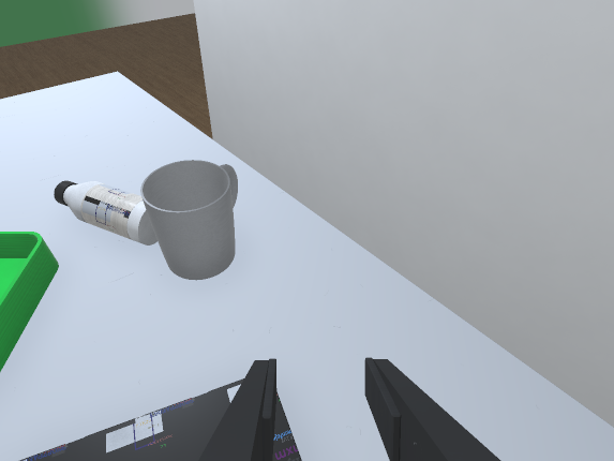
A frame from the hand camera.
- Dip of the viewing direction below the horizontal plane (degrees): 44
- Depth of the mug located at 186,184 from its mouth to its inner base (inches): 3.7
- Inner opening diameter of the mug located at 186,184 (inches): 3.2
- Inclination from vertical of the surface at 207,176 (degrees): 0
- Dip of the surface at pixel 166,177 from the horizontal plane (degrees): 90
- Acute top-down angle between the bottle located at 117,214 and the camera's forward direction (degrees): 71
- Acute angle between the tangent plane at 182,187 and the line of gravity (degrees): 1
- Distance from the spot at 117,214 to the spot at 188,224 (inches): 4.7
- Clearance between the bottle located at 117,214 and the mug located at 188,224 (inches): 0.6
